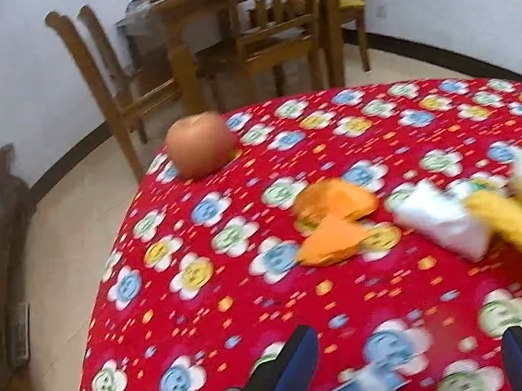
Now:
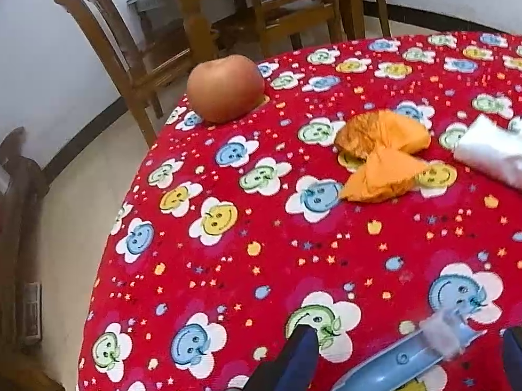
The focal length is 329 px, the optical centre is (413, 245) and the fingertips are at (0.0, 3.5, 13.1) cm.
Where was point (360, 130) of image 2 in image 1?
[313, 200]
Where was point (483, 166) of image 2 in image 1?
[421, 229]
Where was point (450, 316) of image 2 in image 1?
[380, 367]
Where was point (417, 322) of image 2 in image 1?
[354, 371]
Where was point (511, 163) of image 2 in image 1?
[445, 228]
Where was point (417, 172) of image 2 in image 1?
[363, 238]
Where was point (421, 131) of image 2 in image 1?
[367, 199]
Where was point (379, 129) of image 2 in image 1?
[328, 199]
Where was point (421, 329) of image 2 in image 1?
[355, 378]
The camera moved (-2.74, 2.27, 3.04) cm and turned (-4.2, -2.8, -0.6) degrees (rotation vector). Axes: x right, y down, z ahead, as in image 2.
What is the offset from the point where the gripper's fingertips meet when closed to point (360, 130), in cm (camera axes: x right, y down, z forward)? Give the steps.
In image 1: (313, 200)
Lens distortion: small
Without the rotation = (313, 200) rotated by (4.2, 2.8, 0.6) degrees = (330, 175)
Parallax in y = 175 − 130 = 45 px
Pixels from centre = 175 − 245 = -70 px
Depth = (focal length × move down − pixels from centre × move ahead) / parallax = (329 × 2.27 − (-70) × 3.04) / 45 = (746.83 − (-212.8)) / 45 = 959.63 / 45 = 21.3 cm
Right of the camera ≈ -3.6 cm
Down from the camera ≈ -7.8 cm
Offset = (right, down, depth) − fingertips = (-3.6, -7.8, 21.3) − (0.0, 3.5, 13.1) = (-3.6, -11.3, 8.2) cm
Would the fingertips close on that exact spot? no
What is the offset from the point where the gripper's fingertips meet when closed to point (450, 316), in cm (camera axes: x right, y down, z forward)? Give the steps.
In image 1: (380, 367)
Lens distortion: small
Without the rotation = (380, 367) rotated by (4.2, 2.8, 0.6) degrees = (396, 340)
Parallax in x = 396 − 450 = -54 px
Pixels from centre = 396 − 413 = -17 px
Depth = (focal length × move right − pixels from centre × move ahead) / parallax = (329 × (-2.74) − (-17) × 3.04) / (-54) = (-901.46 − (-51.68)) / (-54) = -849.78 / (-54) = 15.7 cm
Right of the camera = (x − centre x) × depth / focal length = (450 − 413) × 15.7 / 329 = 1.8 cm
Down from the camera = (y − centre y) × depth / focal length = (316 − 245) × 15.7 / 329 = 3.4 cm
Offset = (right, down, depth) − fingertips = (1.8, 3.4, 15.7) − (0.0, 3.5, 13.1) = (1.8, -0.1, 2.6) cm
Would the fingertips close on that exact spot? no
